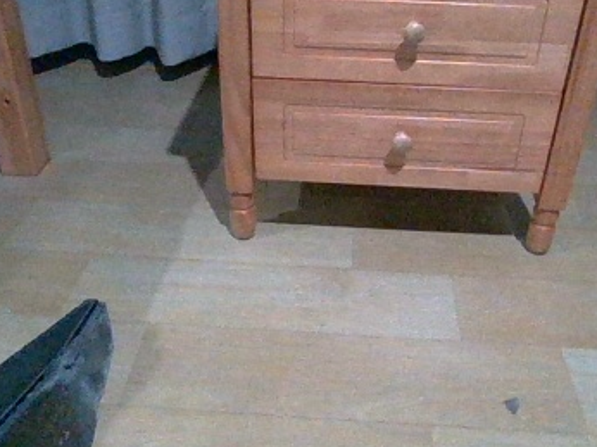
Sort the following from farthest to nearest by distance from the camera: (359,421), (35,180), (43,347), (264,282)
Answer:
(35,180)
(264,282)
(359,421)
(43,347)

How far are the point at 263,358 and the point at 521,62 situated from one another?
17.37 inches

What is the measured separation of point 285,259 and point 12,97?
455mm

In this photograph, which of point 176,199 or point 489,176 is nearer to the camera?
point 489,176

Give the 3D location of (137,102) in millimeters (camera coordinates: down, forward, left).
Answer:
(-233, 1325, 310)

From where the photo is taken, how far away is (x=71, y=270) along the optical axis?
922 millimetres

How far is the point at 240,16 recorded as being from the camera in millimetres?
753

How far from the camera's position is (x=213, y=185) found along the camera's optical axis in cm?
109.9

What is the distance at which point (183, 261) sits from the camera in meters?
0.938

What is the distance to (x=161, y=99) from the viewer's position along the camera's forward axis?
1337mm

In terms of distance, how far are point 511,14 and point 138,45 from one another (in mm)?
780

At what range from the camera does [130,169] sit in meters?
1.140

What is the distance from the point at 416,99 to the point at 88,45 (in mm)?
923

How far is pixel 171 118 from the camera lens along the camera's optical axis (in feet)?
4.179

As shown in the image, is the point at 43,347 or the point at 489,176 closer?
the point at 43,347

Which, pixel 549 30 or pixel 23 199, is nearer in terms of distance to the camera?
pixel 549 30

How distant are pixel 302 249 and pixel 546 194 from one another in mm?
329

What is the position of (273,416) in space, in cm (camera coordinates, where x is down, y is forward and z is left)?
(19.5, 71.0, 2.5)

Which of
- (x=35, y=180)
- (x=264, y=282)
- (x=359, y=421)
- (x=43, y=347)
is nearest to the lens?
(x=43, y=347)

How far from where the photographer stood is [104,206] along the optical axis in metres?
1.053

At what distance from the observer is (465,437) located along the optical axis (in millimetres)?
688

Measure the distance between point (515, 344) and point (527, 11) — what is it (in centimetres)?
37.6

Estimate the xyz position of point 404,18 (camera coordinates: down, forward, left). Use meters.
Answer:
(-0.224, 0.738, -0.116)
